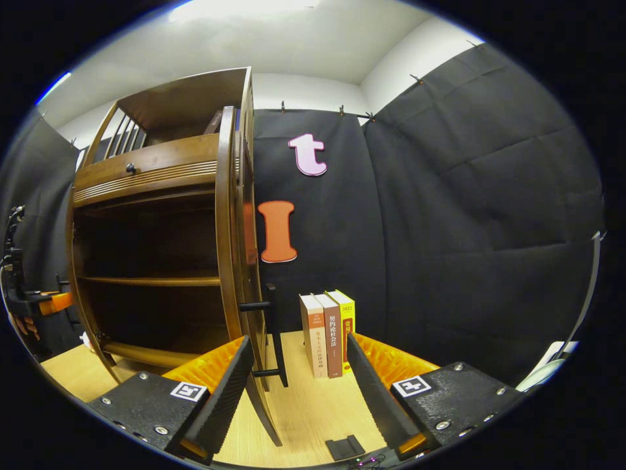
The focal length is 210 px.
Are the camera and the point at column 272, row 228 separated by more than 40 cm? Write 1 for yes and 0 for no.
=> 1
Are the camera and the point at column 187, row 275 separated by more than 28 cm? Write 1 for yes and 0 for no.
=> 1
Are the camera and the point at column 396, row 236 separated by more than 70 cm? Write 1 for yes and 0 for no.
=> 1
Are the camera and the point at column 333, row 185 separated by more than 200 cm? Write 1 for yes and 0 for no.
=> 0
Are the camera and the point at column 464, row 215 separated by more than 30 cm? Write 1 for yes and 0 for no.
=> 1
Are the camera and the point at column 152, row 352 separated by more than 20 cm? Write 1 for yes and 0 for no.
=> 1
